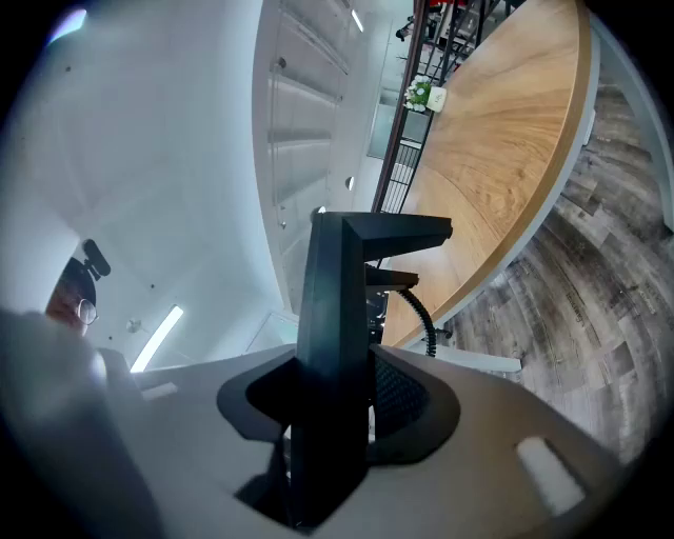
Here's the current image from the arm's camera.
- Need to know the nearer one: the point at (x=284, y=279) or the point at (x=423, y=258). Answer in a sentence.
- Looking at the point at (x=284, y=279) and the point at (x=423, y=258), the camera sits closer to the point at (x=423, y=258).
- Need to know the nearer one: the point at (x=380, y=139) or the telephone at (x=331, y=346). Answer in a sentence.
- Looking at the point at (x=380, y=139) and the telephone at (x=331, y=346), the camera sits closer to the telephone at (x=331, y=346).
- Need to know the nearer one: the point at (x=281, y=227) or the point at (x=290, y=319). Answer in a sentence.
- Looking at the point at (x=281, y=227) and the point at (x=290, y=319), the camera sits closer to the point at (x=290, y=319).
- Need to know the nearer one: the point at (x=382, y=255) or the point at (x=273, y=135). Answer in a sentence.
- Looking at the point at (x=382, y=255) and the point at (x=273, y=135), the camera sits closer to the point at (x=382, y=255).
